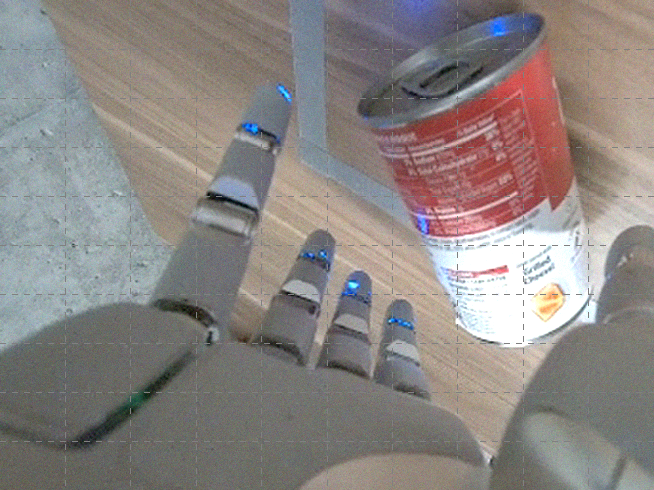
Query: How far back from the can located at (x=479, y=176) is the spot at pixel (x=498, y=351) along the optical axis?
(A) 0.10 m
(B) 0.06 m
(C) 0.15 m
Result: C
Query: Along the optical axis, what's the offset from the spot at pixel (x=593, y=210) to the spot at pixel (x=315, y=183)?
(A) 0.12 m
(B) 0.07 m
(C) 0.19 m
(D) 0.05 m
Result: A
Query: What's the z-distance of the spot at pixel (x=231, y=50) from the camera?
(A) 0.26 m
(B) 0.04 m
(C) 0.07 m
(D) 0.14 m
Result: A
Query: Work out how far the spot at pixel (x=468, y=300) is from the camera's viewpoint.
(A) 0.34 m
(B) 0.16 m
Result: B
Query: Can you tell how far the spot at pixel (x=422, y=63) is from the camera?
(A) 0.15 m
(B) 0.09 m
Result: A
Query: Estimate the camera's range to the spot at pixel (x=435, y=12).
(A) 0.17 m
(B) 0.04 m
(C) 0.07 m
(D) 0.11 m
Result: A
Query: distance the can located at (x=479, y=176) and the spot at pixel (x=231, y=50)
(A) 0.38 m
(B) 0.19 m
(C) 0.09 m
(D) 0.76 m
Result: B
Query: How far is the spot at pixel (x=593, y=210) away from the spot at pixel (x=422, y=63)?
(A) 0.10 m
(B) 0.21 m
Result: A
